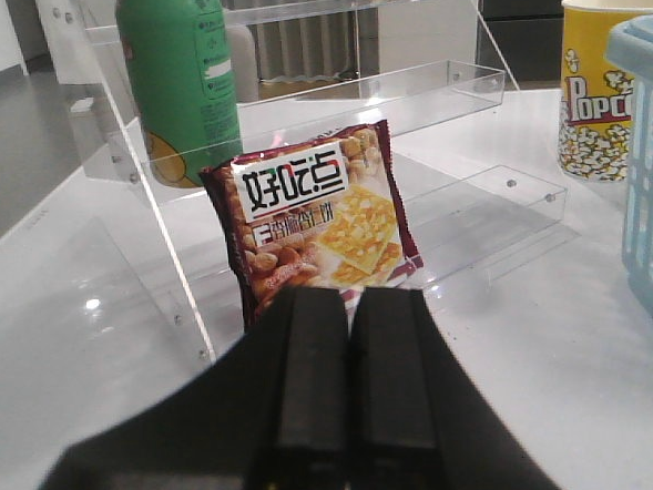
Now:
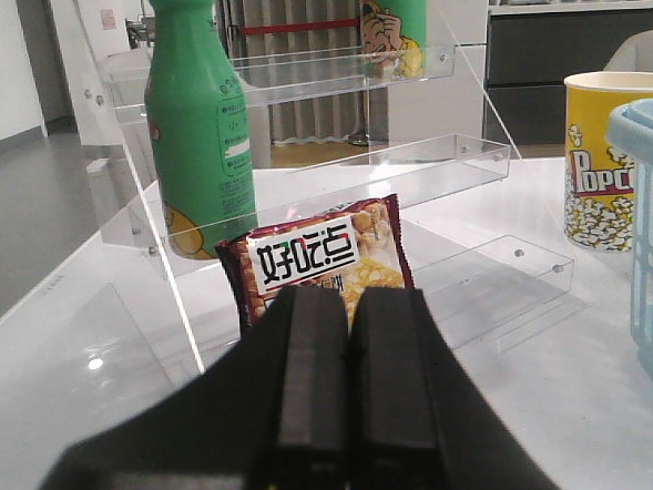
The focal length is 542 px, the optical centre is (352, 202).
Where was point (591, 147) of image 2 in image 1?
[587, 73]
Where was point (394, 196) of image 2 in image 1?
[384, 122]
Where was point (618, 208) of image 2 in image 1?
[612, 137]
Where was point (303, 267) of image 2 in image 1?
[290, 195]
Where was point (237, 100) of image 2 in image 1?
[215, 15]
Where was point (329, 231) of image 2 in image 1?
[317, 157]
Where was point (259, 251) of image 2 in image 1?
[245, 177]
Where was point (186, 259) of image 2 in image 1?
[170, 188]
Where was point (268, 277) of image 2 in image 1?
[255, 204]
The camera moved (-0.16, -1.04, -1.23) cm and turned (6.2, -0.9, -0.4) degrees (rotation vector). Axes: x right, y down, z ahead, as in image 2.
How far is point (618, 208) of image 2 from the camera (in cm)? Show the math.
In image 1: (612, 137)
Lens distortion: small
Corrected for the turn = (612, 137) rotated by (-6.2, 0.9, 0.4) degrees = (621, 198)
Parallax in y = 198 - 208 = -10 px
Pixels from centre = 198 - 202 = -4 px
Depth = (focal length * move down - pixels from centre * move ahead) / parallax = (542 * (-1.04) - (-4) * (-1.23)) / (-10) = (-563.68 - 4.92) / (-10) = -568.6 / (-10) = 56.9 cm
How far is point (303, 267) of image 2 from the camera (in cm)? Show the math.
In image 1: (290, 195)
Lens distortion: small
Corrected for the turn = (290, 195) rotated by (-6.2, 0.9, 0.4) degrees = (298, 253)
Parallax in y = 253 - 267 = -14 px
Pixels from centre = 253 - 202 = 51 px
Depth = (focal length * move down - pixels from centre * move ahead) / parallax = (542 * (-1.04) - 51 * (-1.23)) / (-14) = (-563.68 - (-62.73)) / (-14) = -500.95 / (-14) = 35.8 cm
